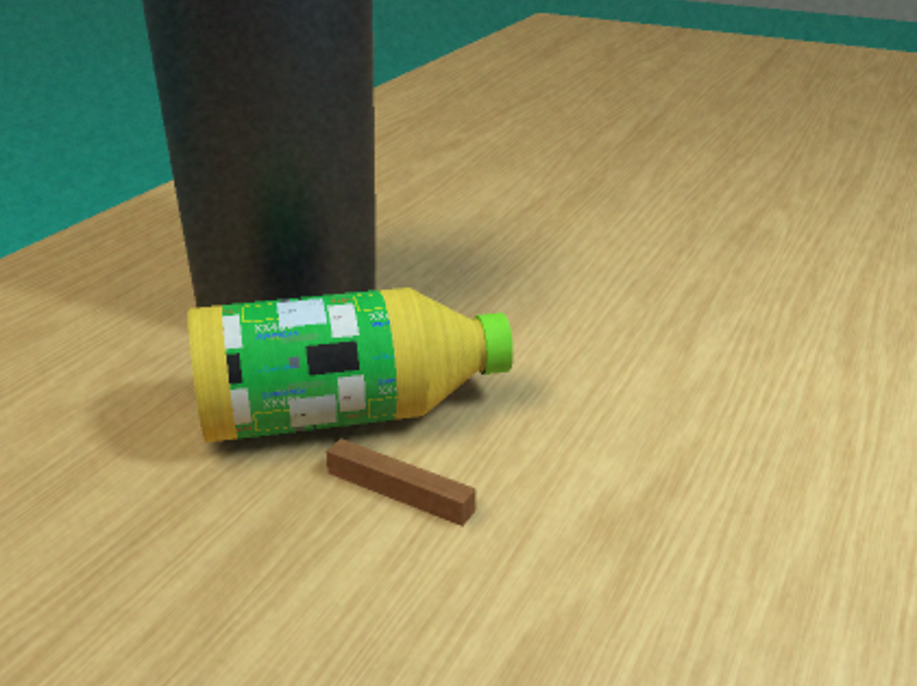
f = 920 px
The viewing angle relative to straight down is 60°.
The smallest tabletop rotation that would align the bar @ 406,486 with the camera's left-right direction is 29°.
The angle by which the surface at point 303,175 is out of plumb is 1°.
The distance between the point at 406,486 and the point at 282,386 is 7.2 cm.
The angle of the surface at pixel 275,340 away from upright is 54°.
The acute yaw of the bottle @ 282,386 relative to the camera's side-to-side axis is 14°.
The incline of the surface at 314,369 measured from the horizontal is 64°.
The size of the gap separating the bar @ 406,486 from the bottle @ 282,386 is 1.1 cm.
